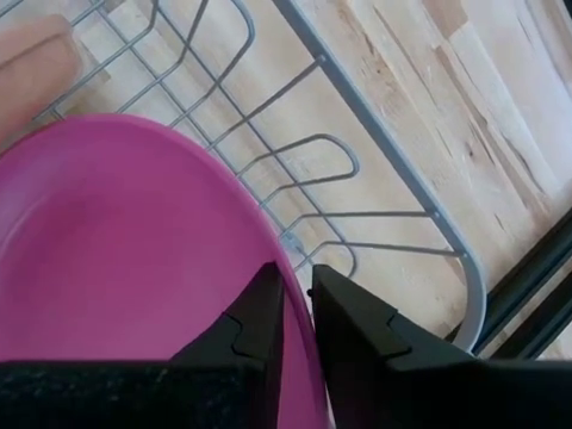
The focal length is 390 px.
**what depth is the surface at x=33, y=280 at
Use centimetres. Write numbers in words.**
Fourteen centimetres

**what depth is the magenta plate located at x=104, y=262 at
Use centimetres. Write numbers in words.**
Fourteen centimetres

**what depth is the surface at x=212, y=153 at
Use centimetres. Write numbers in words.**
Twenty-eight centimetres

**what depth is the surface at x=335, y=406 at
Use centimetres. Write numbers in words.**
Nine centimetres

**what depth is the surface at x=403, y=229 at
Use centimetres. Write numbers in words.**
Thirty-three centimetres

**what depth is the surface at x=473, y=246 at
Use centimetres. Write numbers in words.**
Thirty-six centimetres

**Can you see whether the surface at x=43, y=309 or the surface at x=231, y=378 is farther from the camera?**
The surface at x=43, y=309

